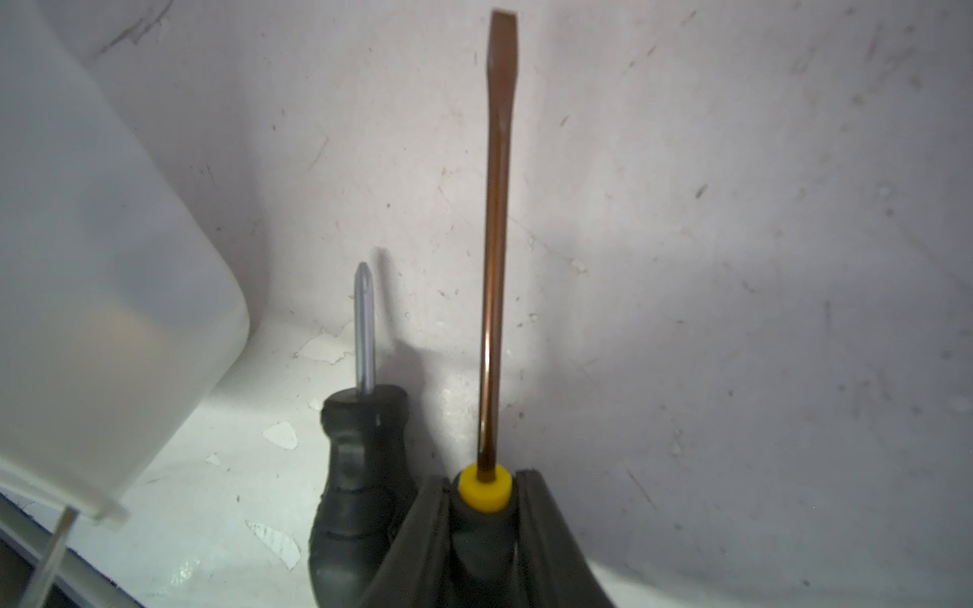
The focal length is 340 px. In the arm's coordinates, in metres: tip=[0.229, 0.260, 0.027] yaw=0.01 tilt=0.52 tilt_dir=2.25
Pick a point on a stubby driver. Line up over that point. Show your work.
Stubby driver: pixel (363, 474)
Spot straight below the gripper: (483, 494)
Gap right in the picture: about -0.033 m
Gap up in the picture: about 0.003 m
Picture right, in the arm's axes = (cos(yaw), sin(yaw)) = (cos(0.01), sin(0.01)) = (1.000, 0.010)
Picture up, in the arm's axes = (-sin(yaw), cos(yaw)) = (-0.010, 1.000)
Move = gap right * picture right + gap up * picture up = -0.033 * (1.000, 0.010) + 0.003 * (-0.010, 1.000) = (-0.033, 0.003) m
Goal = tip + move = (0.229, 0.260) + (-0.033, 0.003) = (0.196, 0.263) m
Distance to move = sqrt((-0.033)^2 + 0.003^2) = 0.033 m
Lined up to begin with (within 0.02 m)? 0.033 >= 0.02, so no
